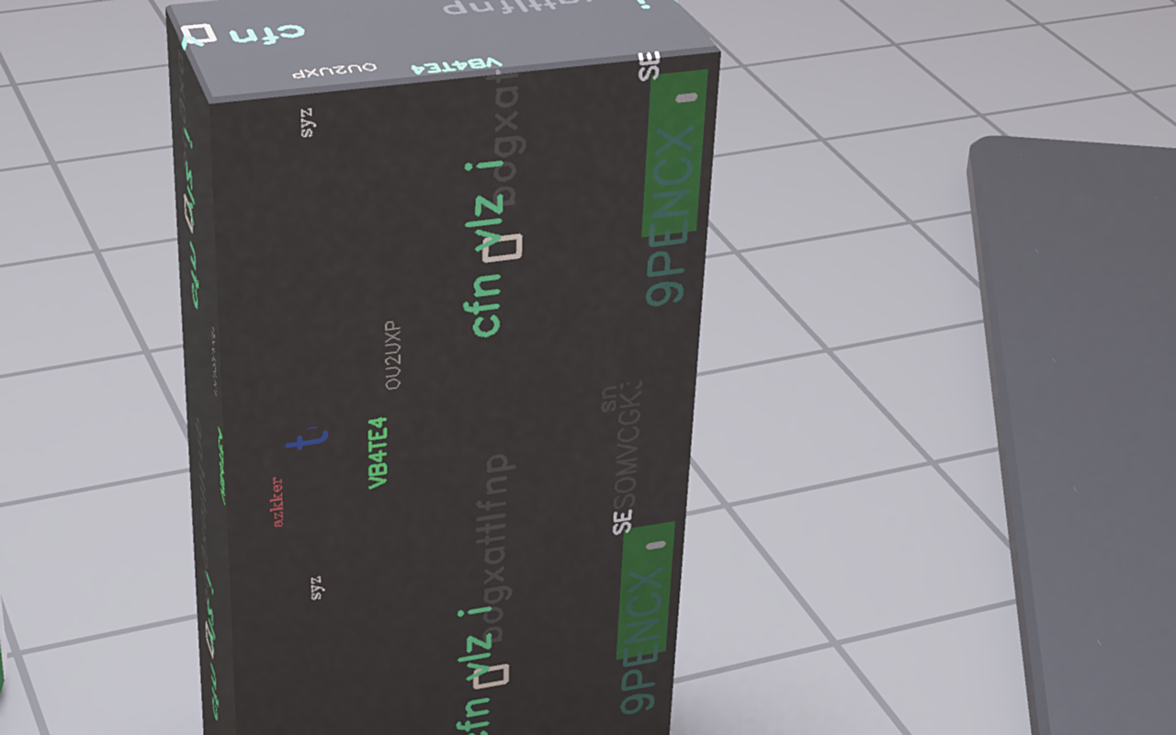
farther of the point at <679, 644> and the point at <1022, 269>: point at <1022, 269>
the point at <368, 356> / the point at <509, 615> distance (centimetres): 7.0
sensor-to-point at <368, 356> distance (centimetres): 44.4
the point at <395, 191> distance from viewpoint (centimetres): 42.8
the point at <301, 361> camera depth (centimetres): 44.0
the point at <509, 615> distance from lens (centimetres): 48.5
